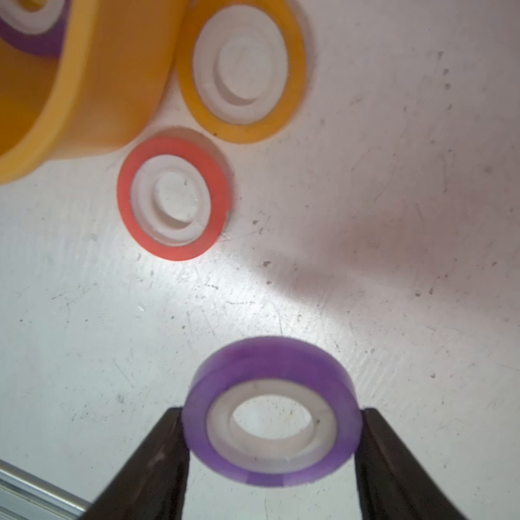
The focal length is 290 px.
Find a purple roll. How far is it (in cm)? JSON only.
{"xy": [270, 365], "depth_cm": 8.2}
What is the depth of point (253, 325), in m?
0.159
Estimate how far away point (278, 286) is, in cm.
15.1
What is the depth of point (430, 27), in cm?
11.3
